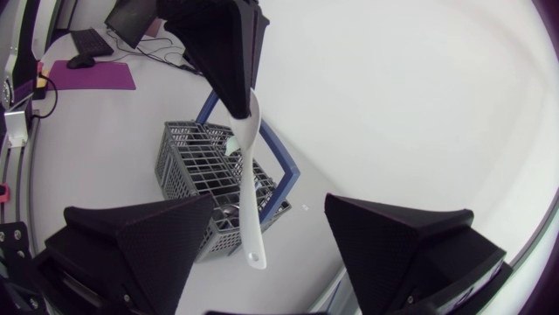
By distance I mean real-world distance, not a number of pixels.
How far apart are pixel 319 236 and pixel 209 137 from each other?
1.203 ft

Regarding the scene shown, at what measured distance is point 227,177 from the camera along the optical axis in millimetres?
290

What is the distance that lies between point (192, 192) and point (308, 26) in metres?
0.853

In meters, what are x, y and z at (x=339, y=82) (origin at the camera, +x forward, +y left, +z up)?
(0.733, -0.271, 0.258)

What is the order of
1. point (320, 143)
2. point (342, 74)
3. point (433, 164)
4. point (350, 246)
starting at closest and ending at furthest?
point (350, 246)
point (433, 164)
point (342, 74)
point (320, 143)

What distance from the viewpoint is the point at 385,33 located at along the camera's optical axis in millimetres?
591

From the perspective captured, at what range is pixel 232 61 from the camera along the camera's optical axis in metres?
0.109

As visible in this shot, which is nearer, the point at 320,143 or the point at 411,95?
the point at 411,95

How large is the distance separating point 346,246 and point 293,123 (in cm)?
80.9

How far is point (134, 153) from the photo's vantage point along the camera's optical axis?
353 millimetres

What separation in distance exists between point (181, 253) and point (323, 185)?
70.2cm

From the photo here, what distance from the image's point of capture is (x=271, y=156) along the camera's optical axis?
678 millimetres

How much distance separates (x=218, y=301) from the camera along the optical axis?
0.226 metres

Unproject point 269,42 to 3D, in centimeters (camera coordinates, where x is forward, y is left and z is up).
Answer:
(89.8, 1.0, 52.6)

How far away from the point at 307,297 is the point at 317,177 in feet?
1.618

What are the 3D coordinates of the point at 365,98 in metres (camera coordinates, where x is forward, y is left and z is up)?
(0.679, -0.357, 0.186)

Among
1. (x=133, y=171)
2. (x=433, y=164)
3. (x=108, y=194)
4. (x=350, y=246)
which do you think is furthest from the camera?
(x=433, y=164)

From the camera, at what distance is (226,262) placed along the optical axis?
0.955 ft

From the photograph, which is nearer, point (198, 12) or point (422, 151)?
point (198, 12)

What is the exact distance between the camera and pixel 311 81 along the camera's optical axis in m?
0.801

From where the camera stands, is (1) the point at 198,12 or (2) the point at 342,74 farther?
(2) the point at 342,74

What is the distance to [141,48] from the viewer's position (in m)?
0.831

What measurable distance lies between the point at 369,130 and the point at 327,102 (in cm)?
20.7
